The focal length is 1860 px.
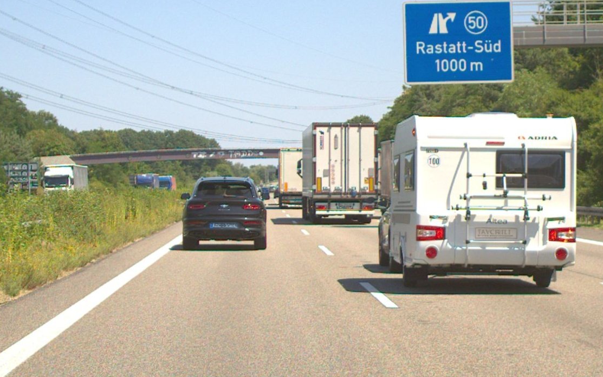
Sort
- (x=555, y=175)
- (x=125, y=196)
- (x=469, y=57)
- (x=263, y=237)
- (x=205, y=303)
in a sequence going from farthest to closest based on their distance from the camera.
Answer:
(x=469, y=57), (x=125, y=196), (x=263, y=237), (x=555, y=175), (x=205, y=303)

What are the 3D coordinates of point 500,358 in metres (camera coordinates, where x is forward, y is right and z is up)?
(16.10, 1.73, -1.47)

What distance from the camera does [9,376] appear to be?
14539 millimetres

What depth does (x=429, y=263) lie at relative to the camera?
26.2 m

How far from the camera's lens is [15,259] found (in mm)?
28245

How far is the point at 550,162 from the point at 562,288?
199cm

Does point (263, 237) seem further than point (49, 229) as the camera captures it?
Yes

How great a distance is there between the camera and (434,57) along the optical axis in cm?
6802

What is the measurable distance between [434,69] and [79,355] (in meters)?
52.4

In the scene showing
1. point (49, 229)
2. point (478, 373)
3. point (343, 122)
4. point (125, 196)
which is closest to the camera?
point (478, 373)

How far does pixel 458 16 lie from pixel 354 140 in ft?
23.4

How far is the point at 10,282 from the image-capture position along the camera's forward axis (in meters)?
26.2

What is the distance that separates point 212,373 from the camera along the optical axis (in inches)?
586

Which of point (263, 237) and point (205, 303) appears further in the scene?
point (263, 237)

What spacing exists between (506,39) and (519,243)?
44.3 metres

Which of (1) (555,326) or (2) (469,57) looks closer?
(1) (555,326)

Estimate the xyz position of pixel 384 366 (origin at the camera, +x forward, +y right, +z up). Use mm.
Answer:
(15483, 693, -1471)

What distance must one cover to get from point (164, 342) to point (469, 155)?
7988 millimetres

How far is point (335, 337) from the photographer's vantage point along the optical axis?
61.0ft

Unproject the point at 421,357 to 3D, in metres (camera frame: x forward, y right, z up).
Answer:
(16.32, 1.06, -1.48)

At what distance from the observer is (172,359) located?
15952 millimetres

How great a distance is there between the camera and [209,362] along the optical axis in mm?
15707

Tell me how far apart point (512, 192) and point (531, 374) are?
982cm
